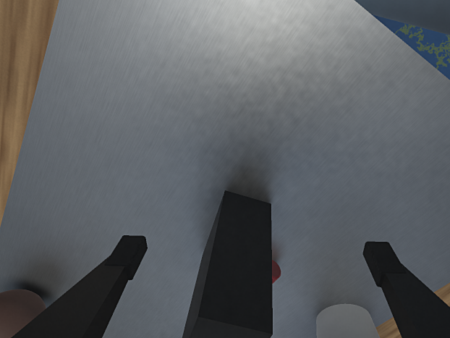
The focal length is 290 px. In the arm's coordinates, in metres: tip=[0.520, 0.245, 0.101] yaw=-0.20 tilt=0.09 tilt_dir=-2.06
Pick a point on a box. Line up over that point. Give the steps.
Box: at (233, 284)
Going straight down, the gripper lands at: (259, 152)
Error right in the picture ≈ -0.010 m
Error up in the picture ≈ -0.036 m
Picture right, in the arm's axes = (cos(yaw), sin(yaw)) = (cos(-0.20), sin(-0.20)) = (0.980, -0.199)
Picture up, in the arm's axes = (-sin(yaw), cos(yaw)) = (0.199, 0.980)
Move = error right × picture right + error up × picture up = -0.010 × (0.980, -0.199) + (-0.036) × (0.199, 0.980) = (-0.017, -0.033) m
New position = tip + move = (0.520, 0.245) + (-0.017, -0.033) = (0.503, 0.212) m
Distance to move = √((-0.017)² + (-0.033)²) = 0.037 m
Lined up already (within 0.02 m)? 0.037 ≥ 0.02, so no
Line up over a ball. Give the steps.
Ball: at (12, 313)
Going straight down, the gripper lands at: (259, 152)
Error right in the picture ≈ -0.204 m
Error up in the picture ≈ -0.145 m
Picture right, in the arm's axes = (cos(yaw), sin(yaw)) = (cos(-0.20), sin(-0.20)) = (0.980, -0.199)
Picture up, in the arm's axes = (-sin(yaw), cos(yaw)) = (0.199, 0.980)
Move = error right × picture right + error up × picture up = -0.204 × (0.980, -0.199) + (-0.145) × (0.199, 0.980) = (-0.229, -0.102) m
New position = tip + move = (0.520, 0.245) + (-0.229, -0.102) = (0.291, 0.143) m
Distance to move = √((-0.229)² + (-0.102)²) = 0.251 m
Lined up already (within 0.02 m)? 0.251 ≥ 0.02, so no
